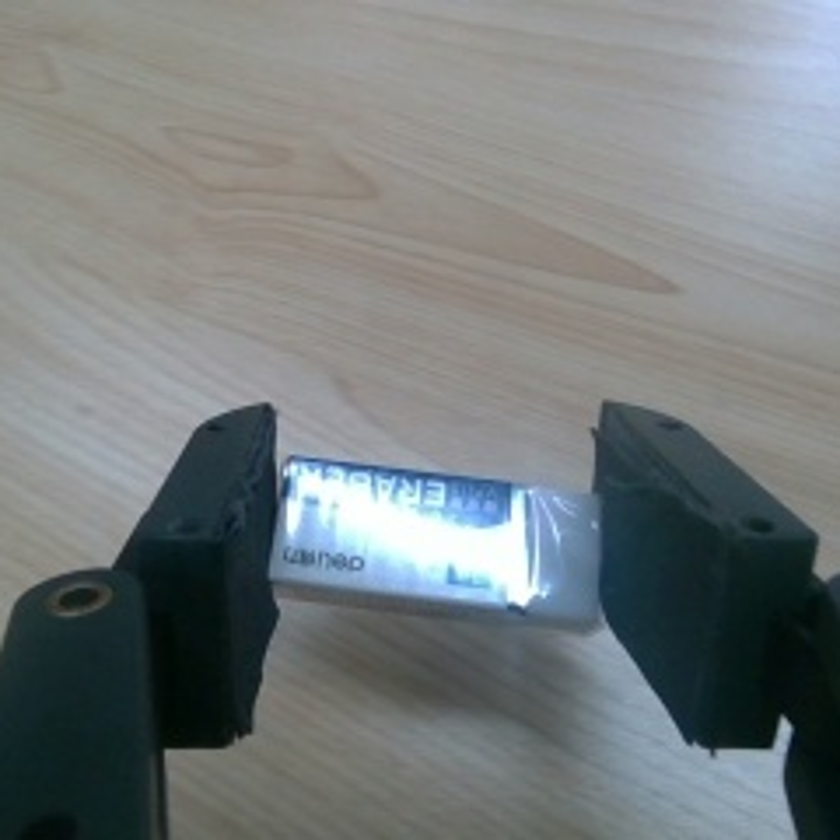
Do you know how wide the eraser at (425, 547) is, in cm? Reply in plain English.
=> From the image, the width of the eraser at (425, 547) is estimated at 1.6 cm.
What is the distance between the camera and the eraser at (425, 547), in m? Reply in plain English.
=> The estimated depth of the eraser at (425, 547) from the camera is 0.087 m.
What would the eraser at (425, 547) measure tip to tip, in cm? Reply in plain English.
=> The true length of the eraser at (425, 547), not its pixel size, is 3.8 cm.
